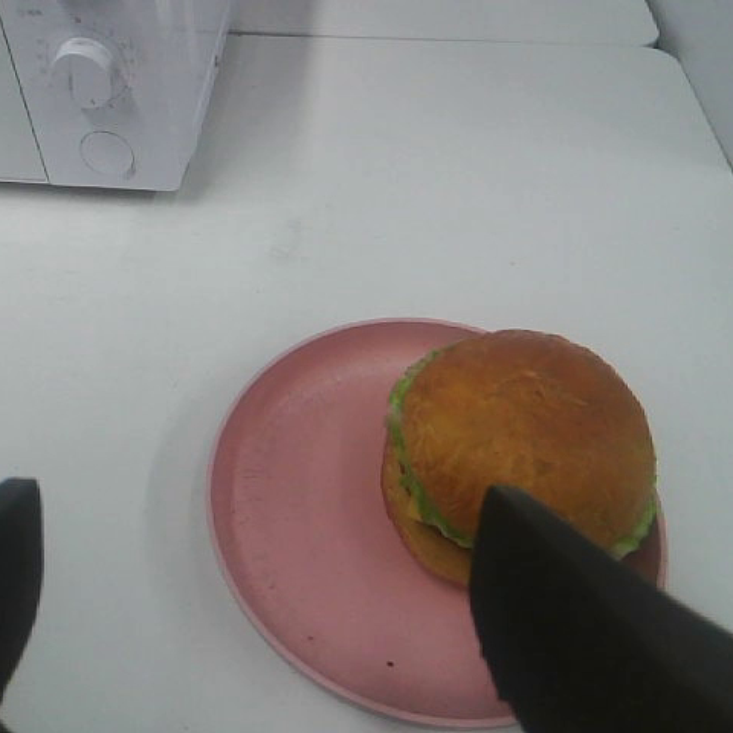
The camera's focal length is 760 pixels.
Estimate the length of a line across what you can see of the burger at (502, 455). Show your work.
Real span ≈ 11.6 cm
Edges: (383, 479), (648, 427)
Apparent span = sqrt((648 - 383)^2 + (479 - 427)^2) = 270 px
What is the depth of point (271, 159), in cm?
56.3
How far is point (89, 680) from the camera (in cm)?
32.8
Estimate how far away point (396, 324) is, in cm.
42.2
